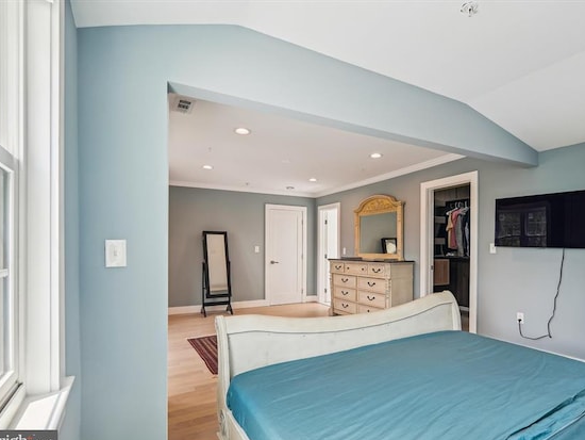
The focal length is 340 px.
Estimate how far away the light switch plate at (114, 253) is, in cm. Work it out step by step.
Edges: (115, 239), (115, 267)
True size ≈ 12.7 cm
Size in the image = 267 - 239 = 28 px
Depth = focal length × true size / size in the image = 340 × 12.7 / 28 = 154.2 cm
